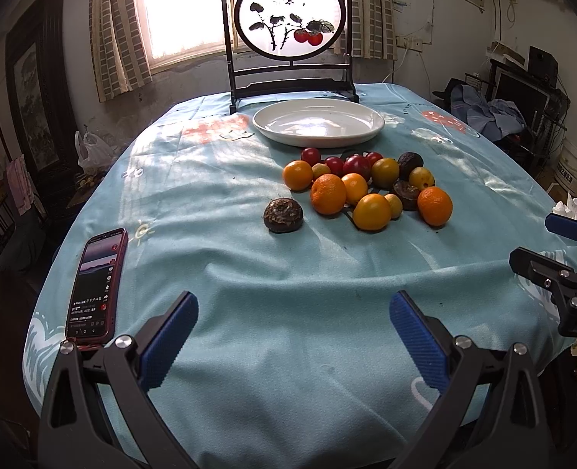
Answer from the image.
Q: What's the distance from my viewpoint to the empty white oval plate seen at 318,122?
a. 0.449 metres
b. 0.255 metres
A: a.
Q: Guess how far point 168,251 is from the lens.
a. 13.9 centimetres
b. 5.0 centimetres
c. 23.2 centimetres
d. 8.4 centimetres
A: c.
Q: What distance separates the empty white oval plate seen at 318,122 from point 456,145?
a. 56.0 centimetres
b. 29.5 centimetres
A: b.
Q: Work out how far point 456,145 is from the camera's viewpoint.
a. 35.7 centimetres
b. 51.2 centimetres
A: a.
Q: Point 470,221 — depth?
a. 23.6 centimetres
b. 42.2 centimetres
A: a.
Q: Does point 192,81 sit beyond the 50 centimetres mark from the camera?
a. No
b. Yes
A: b.
